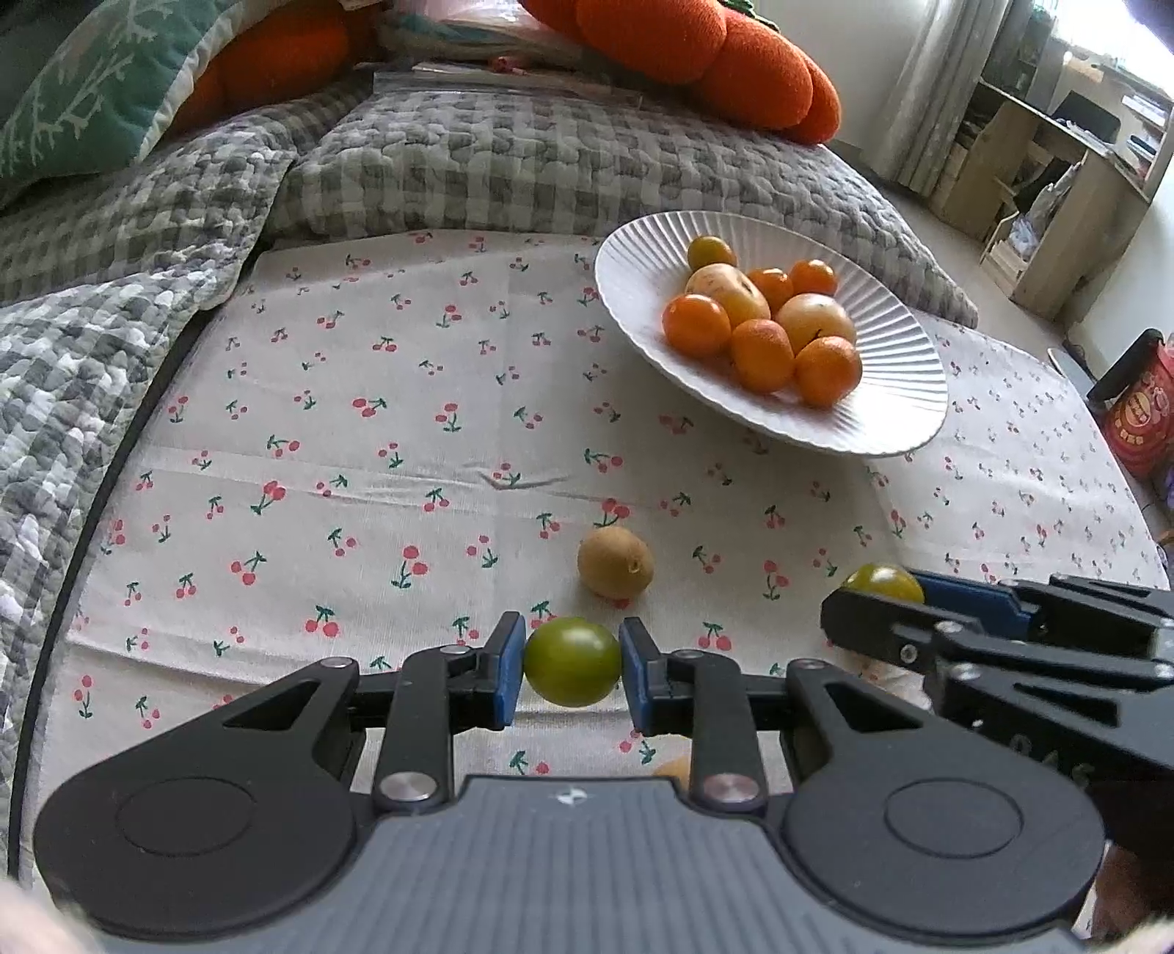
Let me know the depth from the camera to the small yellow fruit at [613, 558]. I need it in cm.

Depth: 20.0 cm.

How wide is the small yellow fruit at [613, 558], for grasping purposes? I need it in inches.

Around 1.2 in across.

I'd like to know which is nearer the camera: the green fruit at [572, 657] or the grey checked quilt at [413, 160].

It looks like the green fruit is nearer.

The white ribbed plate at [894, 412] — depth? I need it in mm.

The camera is 253 mm from the white ribbed plate at [894, 412].

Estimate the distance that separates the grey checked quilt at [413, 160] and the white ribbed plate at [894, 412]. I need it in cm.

Roughly 34.1 cm in a straight line.

